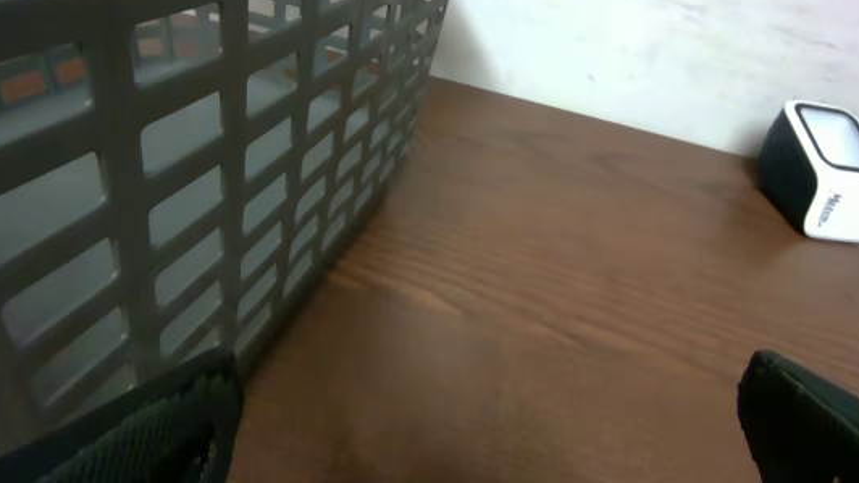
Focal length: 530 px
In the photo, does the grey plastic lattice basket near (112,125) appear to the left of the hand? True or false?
True.
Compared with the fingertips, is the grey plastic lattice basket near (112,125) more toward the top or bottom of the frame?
Top.
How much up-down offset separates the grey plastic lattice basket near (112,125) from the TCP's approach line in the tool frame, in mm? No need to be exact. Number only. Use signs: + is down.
-38
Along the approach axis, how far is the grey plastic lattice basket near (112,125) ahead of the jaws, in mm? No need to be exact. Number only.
31
